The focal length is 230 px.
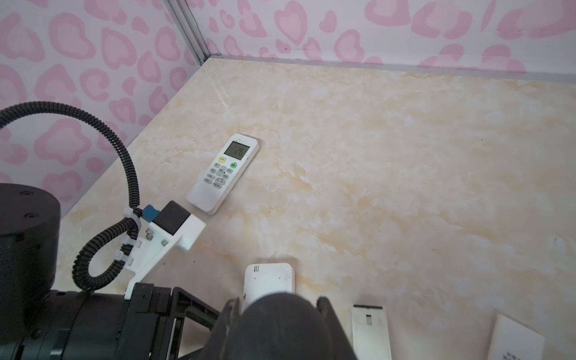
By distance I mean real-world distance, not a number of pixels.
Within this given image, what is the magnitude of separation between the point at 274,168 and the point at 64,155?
445mm

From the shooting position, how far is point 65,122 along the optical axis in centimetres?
43.6

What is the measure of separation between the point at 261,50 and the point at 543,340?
597mm

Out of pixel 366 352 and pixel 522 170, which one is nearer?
pixel 366 352

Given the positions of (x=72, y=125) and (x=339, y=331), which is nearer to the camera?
(x=339, y=331)

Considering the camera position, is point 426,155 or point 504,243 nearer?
point 504,243

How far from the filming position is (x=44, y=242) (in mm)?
134

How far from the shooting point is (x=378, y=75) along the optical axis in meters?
0.404

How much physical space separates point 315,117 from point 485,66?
26.3 cm

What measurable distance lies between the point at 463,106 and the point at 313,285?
30.1 centimetres

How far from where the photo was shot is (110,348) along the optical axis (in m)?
0.159

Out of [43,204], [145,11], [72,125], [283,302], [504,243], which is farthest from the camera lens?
[145,11]

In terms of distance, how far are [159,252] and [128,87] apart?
0.473m

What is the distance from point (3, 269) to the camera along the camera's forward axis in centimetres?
11.8

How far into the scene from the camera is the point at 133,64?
0.512 metres

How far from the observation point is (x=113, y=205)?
15.41 inches

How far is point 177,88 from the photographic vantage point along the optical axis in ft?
2.024

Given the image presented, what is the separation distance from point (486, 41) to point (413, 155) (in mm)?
205

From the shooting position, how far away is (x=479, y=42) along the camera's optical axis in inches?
14.11

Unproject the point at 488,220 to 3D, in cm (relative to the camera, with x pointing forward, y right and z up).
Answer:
(25.3, 20.5, -3.9)

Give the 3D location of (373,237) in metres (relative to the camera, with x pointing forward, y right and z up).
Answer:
(0.268, 0.094, -0.061)

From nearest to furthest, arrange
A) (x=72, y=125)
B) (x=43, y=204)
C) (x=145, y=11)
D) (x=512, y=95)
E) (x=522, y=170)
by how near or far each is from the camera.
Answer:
(x=43, y=204) < (x=522, y=170) < (x=512, y=95) < (x=72, y=125) < (x=145, y=11)

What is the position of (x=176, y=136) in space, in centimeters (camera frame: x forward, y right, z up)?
(45.2, -22.3, 8.0)
